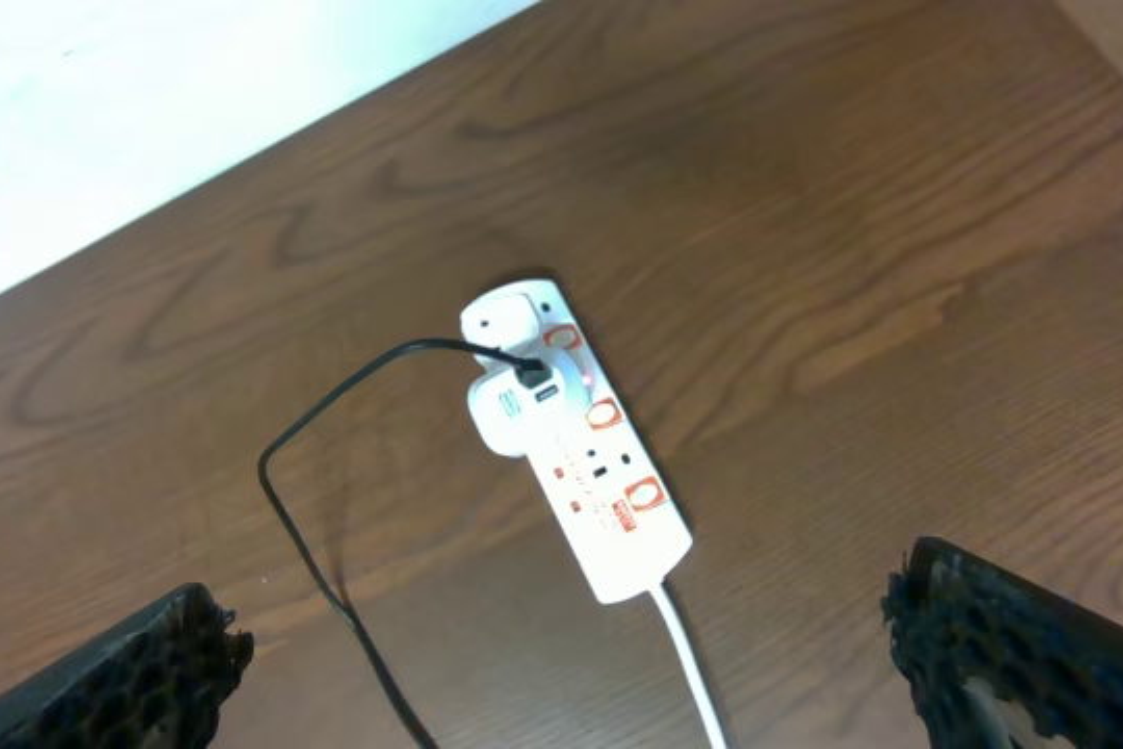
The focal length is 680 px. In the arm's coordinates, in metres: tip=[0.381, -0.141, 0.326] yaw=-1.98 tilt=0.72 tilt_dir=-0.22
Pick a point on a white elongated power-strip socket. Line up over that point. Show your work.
White elongated power-strip socket: at (622, 527)
Going straight down, the gripper lands at: (626, 575)
Gap right in the picture ≈ -0.001 m
Gap up in the picture ≈ 0.027 m
Picture right, in the arm's axes = (cos(yaw), sin(yaw)) = (cos(-1.98), sin(-1.98)) = (-0.398, -0.917)
Picture up, in the arm's axes = (-sin(yaw), cos(yaw)) = (0.917, -0.398)
Move = gap right × picture right + gap up × picture up = -0.001 × (-0.398, -0.917) + 0.027 × (0.917, -0.398) = (0.025, -0.010) m
Target = tip + move = (0.381, -0.141) + (0.025, -0.010) = (0.406, -0.151) m
Distance to move = √(0.025² + (-0.010)²) = 0.027 m
Lined up before the move (within 0.02 m)? 0.027 ≥ 0.02, so no
